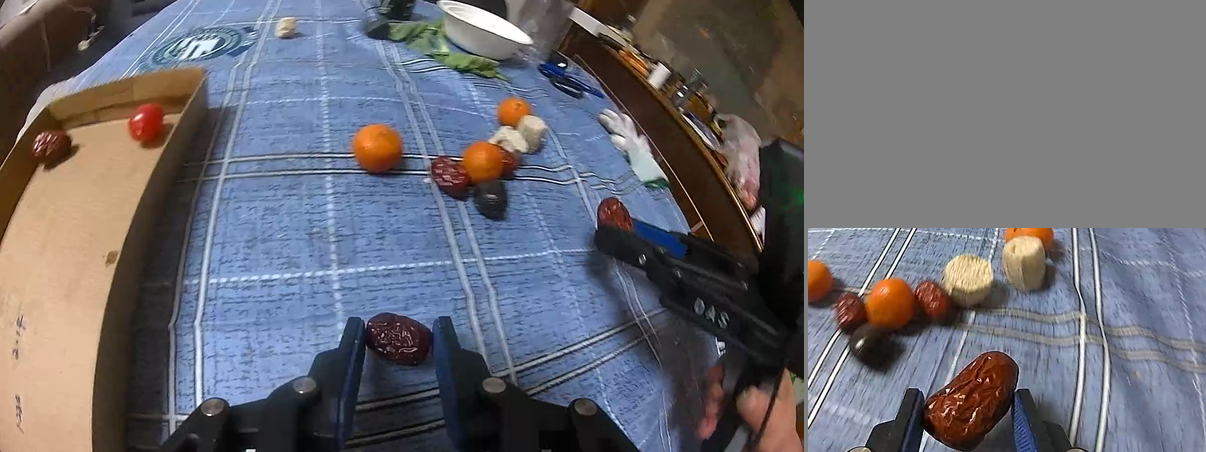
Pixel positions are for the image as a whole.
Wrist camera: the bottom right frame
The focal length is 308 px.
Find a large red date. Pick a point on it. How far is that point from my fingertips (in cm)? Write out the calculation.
Where the fingertips would meet: pixel (966, 402), depth ≈ 12.9 cm
Large red date: pixel (973, 406), depth ≈ 10.4 cm
Ahead = object depth - fingertip depth = 10.4 - 12.9 = -2.5 cm
Right of the fingertips ≈ 0.2 cm
Down from the fingertips ≈ -0.6 cm
Straight-line distance = sqrt(ahead^2 + right^2 + down^2) = sqrt((-2.5)^2 + 0.2^2 + (-0.6)^2) = 2.6 cm
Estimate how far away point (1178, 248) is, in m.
0.203
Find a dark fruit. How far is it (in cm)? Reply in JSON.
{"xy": [870, 344], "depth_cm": 16.3}
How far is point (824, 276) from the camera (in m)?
0.202
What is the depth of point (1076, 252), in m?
0.210
